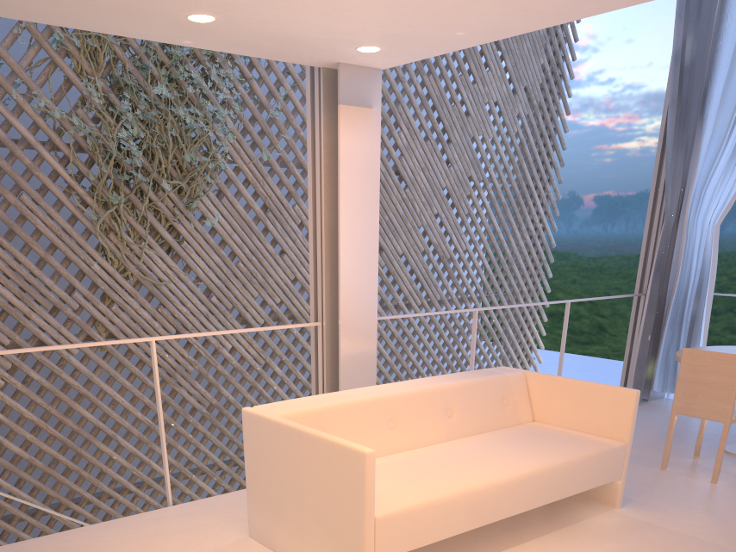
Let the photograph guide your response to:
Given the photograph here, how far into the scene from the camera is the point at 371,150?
2.32m

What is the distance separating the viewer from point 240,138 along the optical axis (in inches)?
154

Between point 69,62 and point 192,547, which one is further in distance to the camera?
point 69,62

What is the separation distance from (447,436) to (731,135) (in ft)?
6.78

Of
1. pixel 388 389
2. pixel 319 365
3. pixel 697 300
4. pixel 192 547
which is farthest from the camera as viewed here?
pixel 697 300

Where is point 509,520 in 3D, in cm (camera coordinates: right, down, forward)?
(41, 66, 192)

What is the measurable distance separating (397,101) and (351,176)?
263cm

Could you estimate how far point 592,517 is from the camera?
6.38 ft

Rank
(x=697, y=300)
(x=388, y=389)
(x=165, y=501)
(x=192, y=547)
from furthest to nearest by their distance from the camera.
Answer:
(x=165, y=501), (x=697, y=300), (x=388, y=389), (x=192, y=547)

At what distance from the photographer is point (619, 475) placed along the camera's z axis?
6.54 ft

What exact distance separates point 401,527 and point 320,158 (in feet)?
4.00

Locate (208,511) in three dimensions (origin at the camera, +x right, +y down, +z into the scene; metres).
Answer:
(-0.46, 0.65, 1.97)

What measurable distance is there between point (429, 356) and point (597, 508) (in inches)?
125

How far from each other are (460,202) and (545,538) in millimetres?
3603

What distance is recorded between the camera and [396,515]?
1447mm

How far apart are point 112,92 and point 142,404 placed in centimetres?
224

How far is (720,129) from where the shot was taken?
3332mm

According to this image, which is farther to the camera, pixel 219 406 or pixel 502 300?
pixel 502 300

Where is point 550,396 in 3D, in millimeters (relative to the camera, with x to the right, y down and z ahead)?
(560, 354, 2212)

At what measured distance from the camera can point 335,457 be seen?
1.46 meters

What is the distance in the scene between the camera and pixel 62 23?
72.2 inches

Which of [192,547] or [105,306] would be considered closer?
[192,547]

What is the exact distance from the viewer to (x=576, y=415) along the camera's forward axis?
7.01 feet
